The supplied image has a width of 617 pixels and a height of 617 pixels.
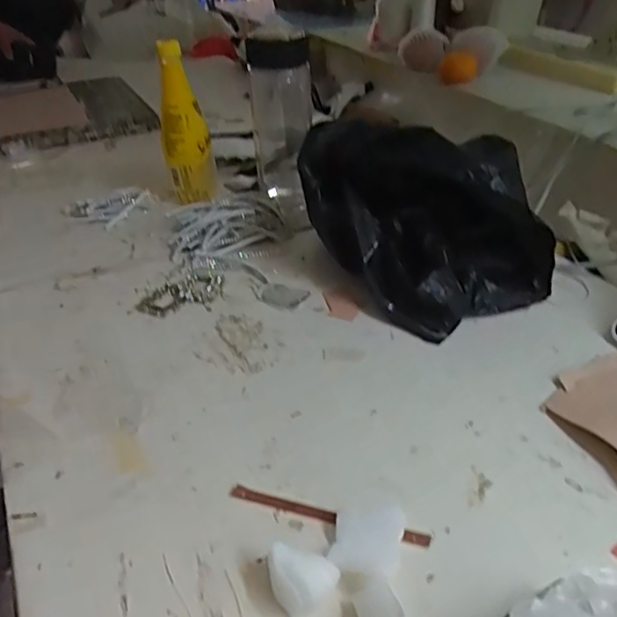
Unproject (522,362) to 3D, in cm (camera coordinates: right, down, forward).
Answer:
(19.3, 4.9, 54.1)

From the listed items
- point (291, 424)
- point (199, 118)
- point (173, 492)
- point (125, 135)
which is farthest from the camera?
point (125, 135)

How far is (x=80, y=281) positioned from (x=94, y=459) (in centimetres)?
27.9

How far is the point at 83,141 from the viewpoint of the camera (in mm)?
1121

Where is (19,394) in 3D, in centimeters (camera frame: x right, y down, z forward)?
(-25.0, 7.4, 51.8)

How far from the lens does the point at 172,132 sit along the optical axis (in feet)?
2.627

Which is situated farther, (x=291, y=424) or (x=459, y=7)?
(x=459, y=7)

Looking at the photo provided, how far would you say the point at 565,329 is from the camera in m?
0.577

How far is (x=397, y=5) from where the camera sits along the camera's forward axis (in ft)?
4.104

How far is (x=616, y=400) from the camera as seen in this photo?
48.2cm

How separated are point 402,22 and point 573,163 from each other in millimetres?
652

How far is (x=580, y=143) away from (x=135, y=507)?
709 mm

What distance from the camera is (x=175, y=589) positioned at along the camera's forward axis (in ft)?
1.206

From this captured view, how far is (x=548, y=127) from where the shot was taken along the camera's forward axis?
33.81 inches

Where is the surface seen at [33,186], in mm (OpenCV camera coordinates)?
(-423, -187, 921)

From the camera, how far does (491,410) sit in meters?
0.491

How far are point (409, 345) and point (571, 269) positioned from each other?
22.7cm

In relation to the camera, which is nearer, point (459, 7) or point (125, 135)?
point (125, 135)

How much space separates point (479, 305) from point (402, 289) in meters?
0.080

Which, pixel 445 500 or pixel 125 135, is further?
pixel 125 135

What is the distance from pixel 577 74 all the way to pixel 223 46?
93.9cm

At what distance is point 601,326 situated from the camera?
579 millimetres

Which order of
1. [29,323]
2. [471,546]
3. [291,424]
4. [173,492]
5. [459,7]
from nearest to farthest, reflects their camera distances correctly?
1. [471,546]
2. [173,492]
3. [291,424]
4. [29,323]
5. [459,7]
